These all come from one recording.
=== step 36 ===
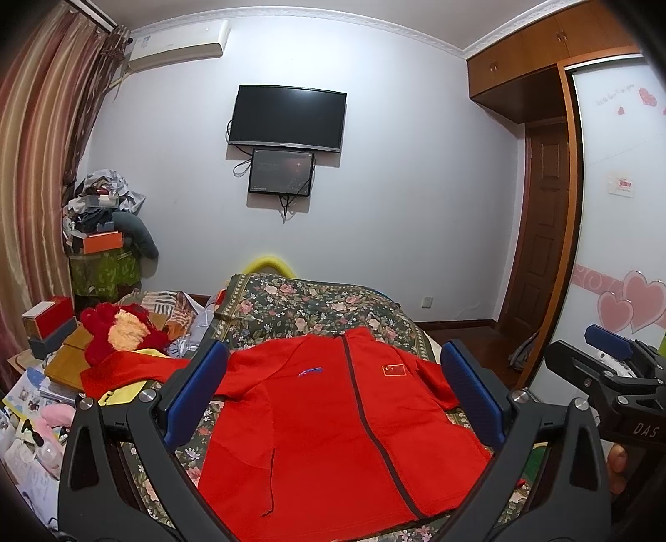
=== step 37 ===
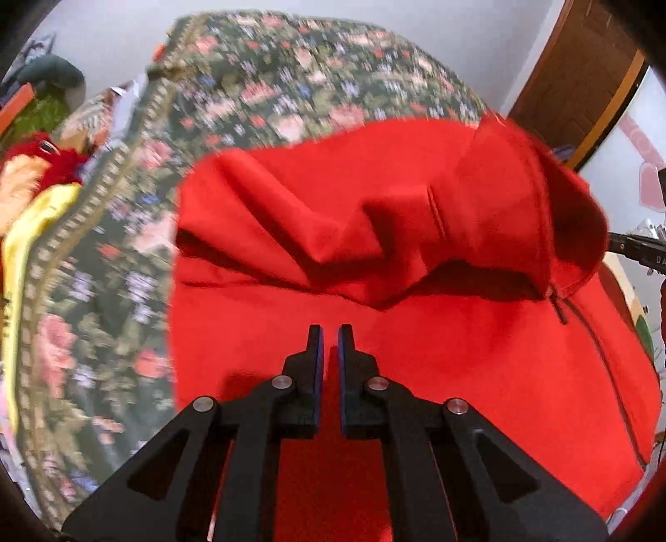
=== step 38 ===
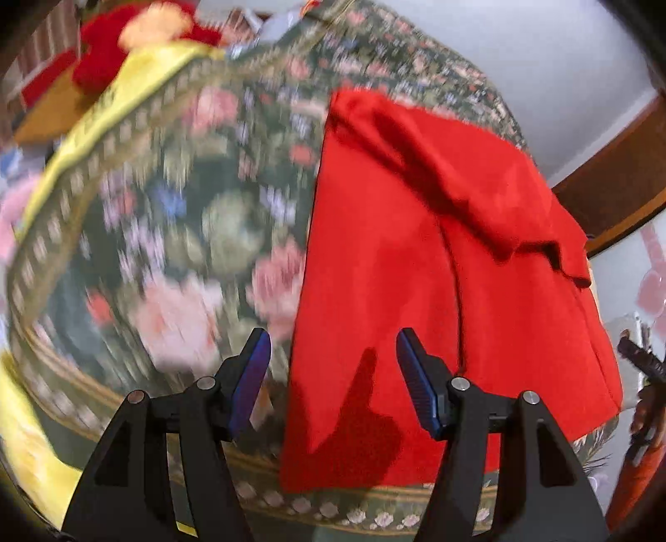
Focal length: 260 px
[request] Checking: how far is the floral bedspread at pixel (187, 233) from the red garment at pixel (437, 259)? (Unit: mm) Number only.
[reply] 174
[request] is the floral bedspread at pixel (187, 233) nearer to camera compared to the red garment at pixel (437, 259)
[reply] yes
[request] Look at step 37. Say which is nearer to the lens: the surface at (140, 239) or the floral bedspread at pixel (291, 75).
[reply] surface at (140, 239)
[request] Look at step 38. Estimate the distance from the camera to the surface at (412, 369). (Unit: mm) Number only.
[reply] 90
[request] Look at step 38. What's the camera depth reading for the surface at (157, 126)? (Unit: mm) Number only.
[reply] 133
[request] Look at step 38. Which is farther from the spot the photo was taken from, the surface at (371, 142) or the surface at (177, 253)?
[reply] surface at (371, 142)
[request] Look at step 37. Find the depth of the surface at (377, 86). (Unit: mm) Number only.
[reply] 276
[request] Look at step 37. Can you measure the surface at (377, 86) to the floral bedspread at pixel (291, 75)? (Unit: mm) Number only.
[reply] 196
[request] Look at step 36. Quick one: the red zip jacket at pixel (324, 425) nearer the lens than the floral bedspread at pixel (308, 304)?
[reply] yes
